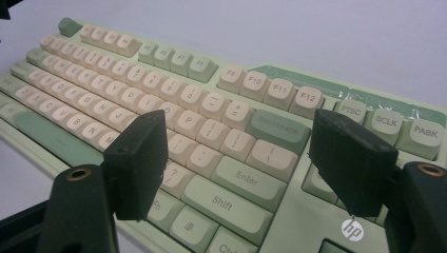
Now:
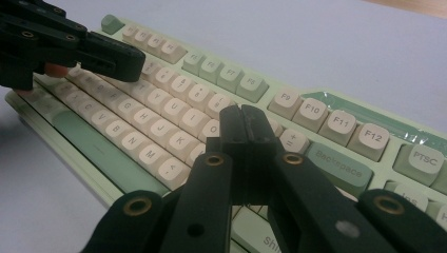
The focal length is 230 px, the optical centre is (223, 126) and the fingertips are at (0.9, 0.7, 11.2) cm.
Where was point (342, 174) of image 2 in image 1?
[281, 134]
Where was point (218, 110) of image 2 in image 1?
[171, 92]
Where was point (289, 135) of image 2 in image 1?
[234, 106]
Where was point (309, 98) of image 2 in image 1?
[251, 71]
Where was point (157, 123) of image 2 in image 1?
[115, 112]
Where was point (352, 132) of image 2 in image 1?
[292, 97]
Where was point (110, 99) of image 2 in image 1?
[70, 96]
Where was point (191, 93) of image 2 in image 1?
[145, 81]
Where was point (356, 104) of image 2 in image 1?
[296, 73]
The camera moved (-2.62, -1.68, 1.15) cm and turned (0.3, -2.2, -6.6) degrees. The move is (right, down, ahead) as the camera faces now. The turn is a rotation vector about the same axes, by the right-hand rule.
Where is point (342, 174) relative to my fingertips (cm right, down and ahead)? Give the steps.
Match in image 1: (281, 134)
Lens distortion: small
Corrected for the turn = (281, 134) rotated by (-0.3, 2.2, 6.6) degrees = (289, 142)
Disparity in x = 289 − 342 = -53 px
Pixels from centre = 289 − 223 = 66 px
Depth = (focal length × move right − pixels from centre × move ahead) ÷ disparity = (230 × (-2.62) − 66 × 1.15) ÷ (-53) = (-602.6 − 75.9) ÷ (-53) = -678.5 ÷ (-53) = 12.8 cm
Right of the camera = (x − centre x) × depth ÷ focal length = (342 − 223) × 12.8 ÷ 230 = 6.6 cm
Down from the camera = (y − centre y) × depth ÷ focal length = (174 − 126) × 12.8 ÷ 230 = 2.7 cm
From the fingertips = (right, down, depth) − fingertips = (6.6, 2.7, 12.8) − (0.9, 0.7, 11.2) = (5.7, 2.0, 1.6) cm
Would closing now pinch that exact spot? no
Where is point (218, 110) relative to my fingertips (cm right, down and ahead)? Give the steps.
Match in image 1: (171, 92)
Lens distortion: small
Corrected for the turn = (171, 92) rotated by (-0.3, 2.2, 6.6) degrees = (184, 88)
Disparity in x = 184 − 218 = -34 px
Pixels from centre = 184 − 223 = -39 px
Depth = (focal length × move right − pixels from centre × move ahead) ÷ disparity = (230 × (-2.62) − (-39) × 1.15) ÷ (-34) = (-602.6 − (-44.85)) ÷ (-34) = -557.75 ÷ (-34) = 16.4 cm
Right of the camera = (x − centre x) × depth ÷ focal length = (218 − 223) × 16.4 ÷ 230 = -0.4 cm
Down from the camera = (y − centre y) × depth ÷ focal length = (110 − 126) × 16.4 ÷ 230 = -1.1 cm
From the fingertips = (right, down, depth) − fingertips = (-0.4, -1.1, 16.4) − (0.9, 0.7, 11.2) = (-1.3, -1.8, 5.2) cm
Would closing now pinch that exact spot? no
